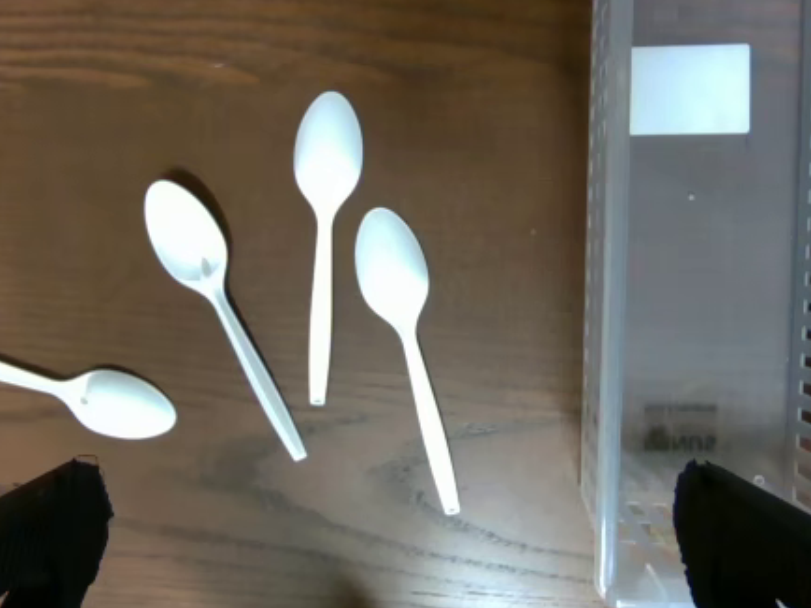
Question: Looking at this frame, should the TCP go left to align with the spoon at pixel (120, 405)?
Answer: yes

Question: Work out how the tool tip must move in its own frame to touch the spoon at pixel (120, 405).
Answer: left 14.8 cm, down 14.0 cm, forward 20.4 cm

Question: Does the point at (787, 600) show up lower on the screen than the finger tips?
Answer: yes

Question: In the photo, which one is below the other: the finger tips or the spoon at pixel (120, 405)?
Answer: the finger tips

